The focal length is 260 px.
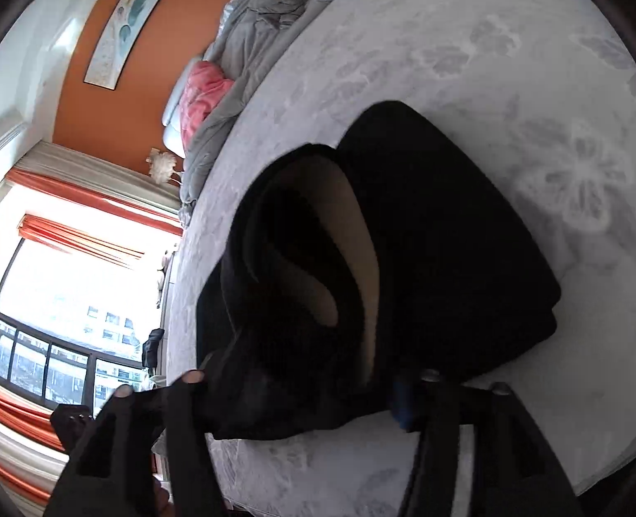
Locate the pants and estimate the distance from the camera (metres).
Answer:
(437, 240), 0.114 metres

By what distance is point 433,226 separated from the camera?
116mm

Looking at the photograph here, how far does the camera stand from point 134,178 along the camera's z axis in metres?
1.910

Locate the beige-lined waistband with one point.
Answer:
(354, 256)

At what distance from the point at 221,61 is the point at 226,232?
4.355ft

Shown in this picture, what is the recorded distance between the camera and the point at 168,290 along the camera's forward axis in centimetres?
169.8

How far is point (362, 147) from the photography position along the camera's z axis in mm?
160

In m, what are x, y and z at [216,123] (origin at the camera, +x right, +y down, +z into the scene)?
(-0.455, -0.612, 0.968)

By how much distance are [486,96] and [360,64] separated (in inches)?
8.67

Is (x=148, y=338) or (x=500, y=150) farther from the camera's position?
(x=148, y=338)

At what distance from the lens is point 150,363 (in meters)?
1.302

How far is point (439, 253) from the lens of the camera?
0.367 feet

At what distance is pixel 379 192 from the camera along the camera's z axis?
145mm

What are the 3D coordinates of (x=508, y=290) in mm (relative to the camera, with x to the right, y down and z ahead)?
(79, 13, 83)

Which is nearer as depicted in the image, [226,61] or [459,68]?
[459,68]

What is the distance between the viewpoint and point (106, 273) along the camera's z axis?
6.114 feet

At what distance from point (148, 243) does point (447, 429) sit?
2.595 meters

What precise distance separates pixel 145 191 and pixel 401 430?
255.4 cm

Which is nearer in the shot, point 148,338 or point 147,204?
point 148,338
